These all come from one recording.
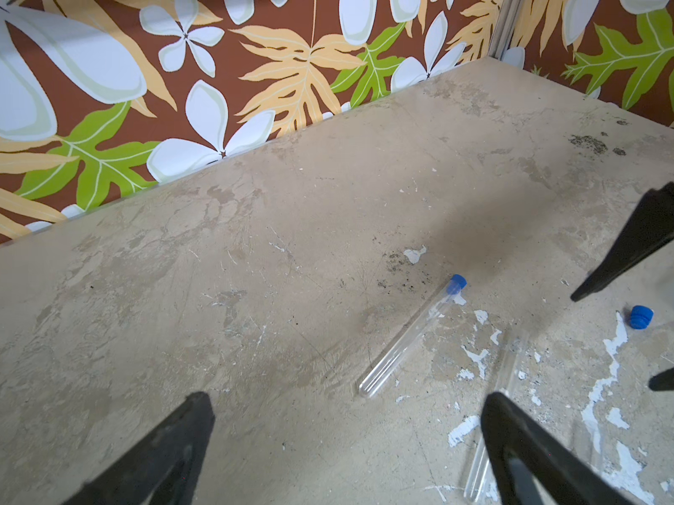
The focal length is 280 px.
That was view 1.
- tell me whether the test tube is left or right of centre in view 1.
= right
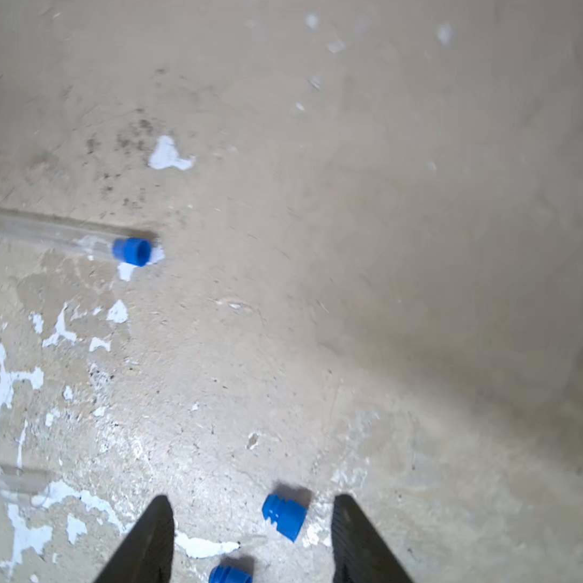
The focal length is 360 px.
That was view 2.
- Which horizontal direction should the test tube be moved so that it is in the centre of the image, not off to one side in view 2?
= right
